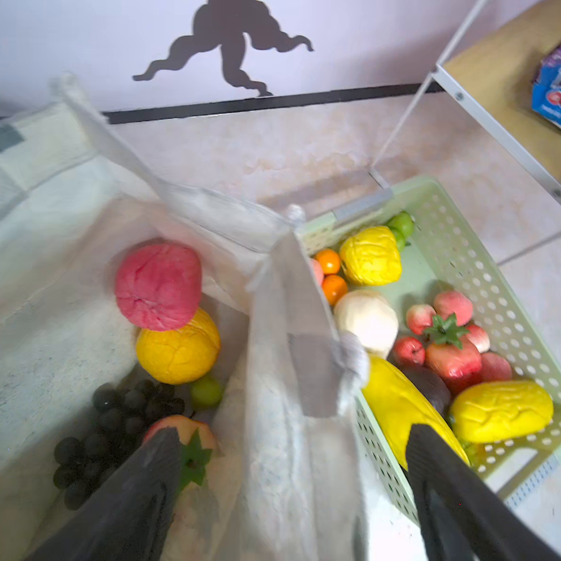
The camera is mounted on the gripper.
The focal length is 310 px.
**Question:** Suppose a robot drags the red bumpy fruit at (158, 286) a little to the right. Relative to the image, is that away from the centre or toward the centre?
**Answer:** toward the centre

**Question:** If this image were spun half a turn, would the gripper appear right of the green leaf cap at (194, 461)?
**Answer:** no

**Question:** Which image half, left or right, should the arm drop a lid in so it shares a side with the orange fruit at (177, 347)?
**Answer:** left

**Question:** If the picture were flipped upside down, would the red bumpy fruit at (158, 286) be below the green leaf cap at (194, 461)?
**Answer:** yes

